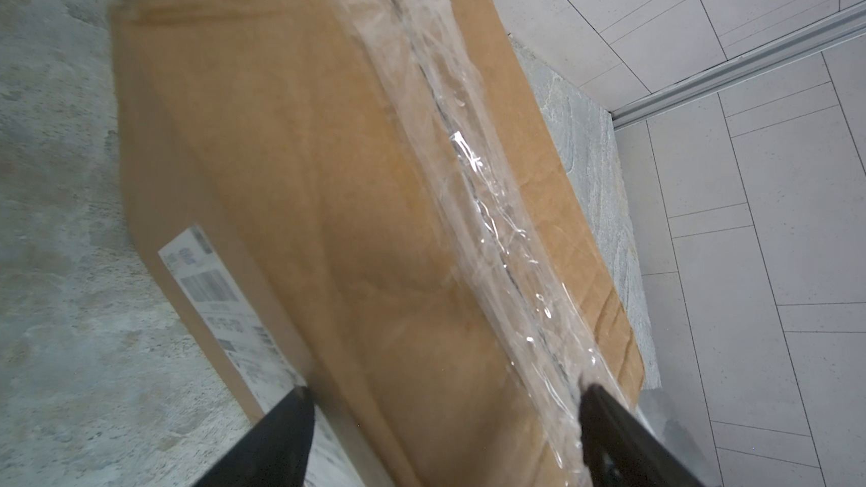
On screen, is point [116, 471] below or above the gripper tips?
Point [116, 471] appears below the gripper tips in the camera image.
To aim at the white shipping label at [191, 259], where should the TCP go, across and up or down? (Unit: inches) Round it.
Aligning the claw with the white shipping label at [191, 259] in the tool frame takes 3 inches left and 1 inch up.
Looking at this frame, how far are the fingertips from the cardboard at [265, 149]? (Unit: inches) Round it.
Distance from the fingertips to the cardboard at [265, 149]: 3 inches.
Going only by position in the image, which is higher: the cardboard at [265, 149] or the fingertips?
The cardboard at [265, 149] is higher in the image.
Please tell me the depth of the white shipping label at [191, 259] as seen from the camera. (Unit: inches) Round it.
The camera sees the white shipping label at [191, 259] at a depth of 4 inches.
